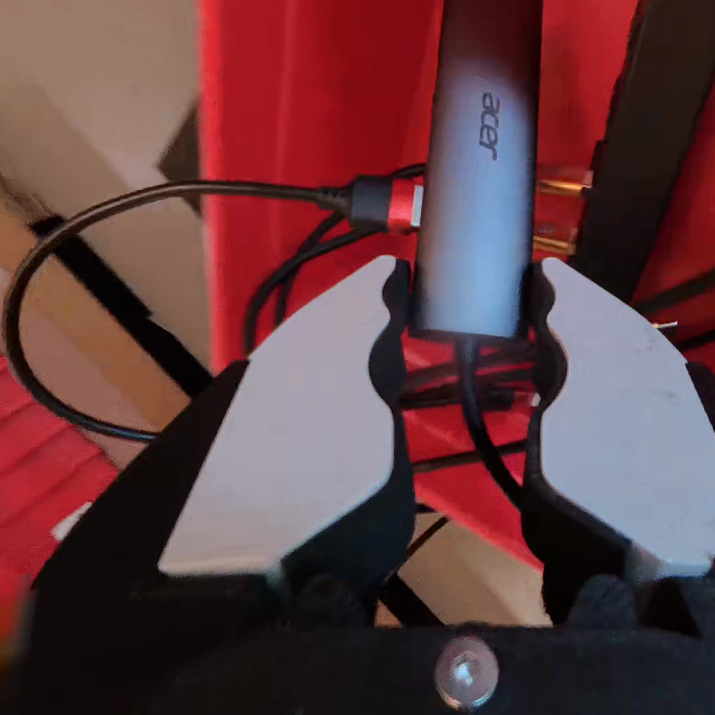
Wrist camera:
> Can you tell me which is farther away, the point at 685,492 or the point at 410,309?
the point at 410,309
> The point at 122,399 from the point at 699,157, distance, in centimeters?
roughly 39.5 centimeters
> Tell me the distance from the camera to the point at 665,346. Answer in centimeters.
roughly 8.8 centimeters
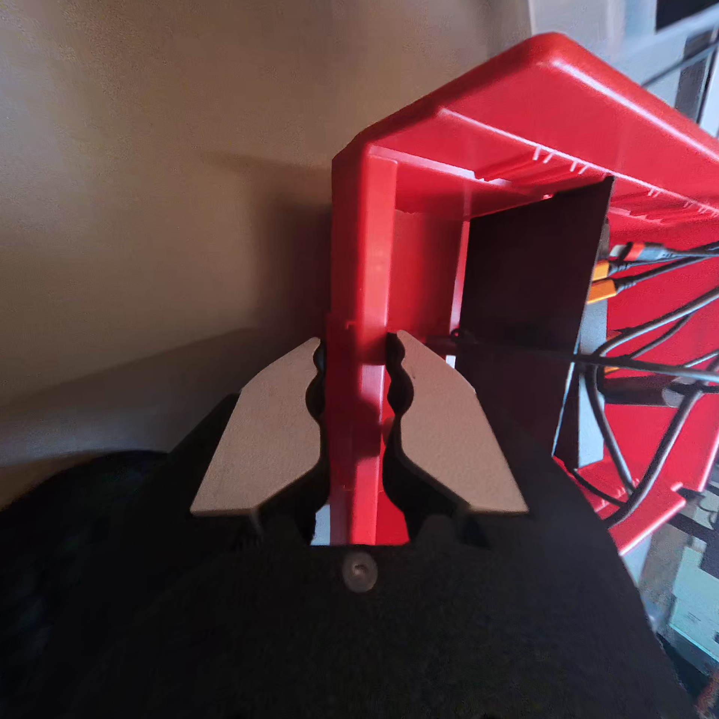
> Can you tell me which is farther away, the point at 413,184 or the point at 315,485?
the point at 413,184
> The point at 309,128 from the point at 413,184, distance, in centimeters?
roughly 6.2 centimeters
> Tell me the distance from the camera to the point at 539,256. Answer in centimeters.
roughly 15.5 centimeters
